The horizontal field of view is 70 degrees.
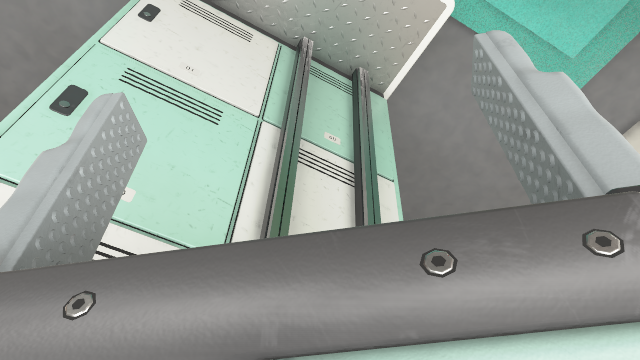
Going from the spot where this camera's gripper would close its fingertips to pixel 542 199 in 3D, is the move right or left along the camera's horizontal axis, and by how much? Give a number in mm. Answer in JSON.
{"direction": "right", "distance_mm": 56}

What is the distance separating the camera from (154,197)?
1.733ft

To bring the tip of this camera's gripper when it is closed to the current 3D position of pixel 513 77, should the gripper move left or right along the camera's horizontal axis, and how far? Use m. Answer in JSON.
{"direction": "right", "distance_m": 0.056}

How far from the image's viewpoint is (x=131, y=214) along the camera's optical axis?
497mm

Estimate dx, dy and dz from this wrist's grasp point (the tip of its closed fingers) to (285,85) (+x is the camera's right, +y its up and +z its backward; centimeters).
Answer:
(-5.8, 14.8, -71.1)

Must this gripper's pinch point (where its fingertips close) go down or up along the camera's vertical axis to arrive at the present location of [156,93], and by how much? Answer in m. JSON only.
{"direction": "up", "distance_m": 0.095}

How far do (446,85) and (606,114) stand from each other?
471mm

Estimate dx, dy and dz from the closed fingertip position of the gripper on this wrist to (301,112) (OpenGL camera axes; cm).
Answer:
(-2.4, 8.3, -61.1)

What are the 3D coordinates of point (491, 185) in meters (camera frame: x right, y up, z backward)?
(0.549, -0.018, -1.468)

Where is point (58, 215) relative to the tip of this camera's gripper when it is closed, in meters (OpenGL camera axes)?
(-0.055, -0.037, 0.042)

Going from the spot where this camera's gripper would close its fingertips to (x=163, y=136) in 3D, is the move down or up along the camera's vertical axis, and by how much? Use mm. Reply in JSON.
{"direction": "up", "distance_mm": 28}

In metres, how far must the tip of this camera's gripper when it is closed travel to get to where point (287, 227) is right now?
0.418

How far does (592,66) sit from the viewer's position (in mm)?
1191

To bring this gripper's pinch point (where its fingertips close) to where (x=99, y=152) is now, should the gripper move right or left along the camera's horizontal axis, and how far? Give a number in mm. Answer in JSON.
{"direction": "left", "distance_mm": 55}

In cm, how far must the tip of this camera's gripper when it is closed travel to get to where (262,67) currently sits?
74.4

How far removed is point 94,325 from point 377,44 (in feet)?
3.321

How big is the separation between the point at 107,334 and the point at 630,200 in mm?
73

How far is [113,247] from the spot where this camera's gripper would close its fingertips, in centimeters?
38.1

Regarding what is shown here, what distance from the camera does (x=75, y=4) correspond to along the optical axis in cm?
114.2

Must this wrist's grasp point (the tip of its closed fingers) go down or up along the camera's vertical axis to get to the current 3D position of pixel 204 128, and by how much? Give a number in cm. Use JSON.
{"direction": "up", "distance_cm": 4.5}
